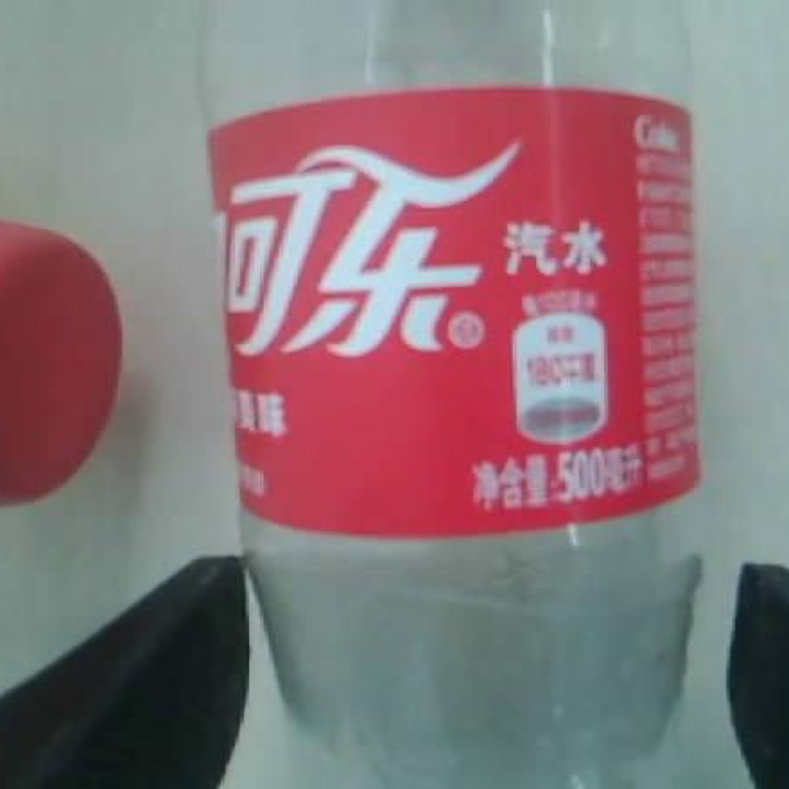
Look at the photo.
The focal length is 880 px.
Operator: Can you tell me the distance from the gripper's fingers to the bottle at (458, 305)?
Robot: 5.2 centimeters
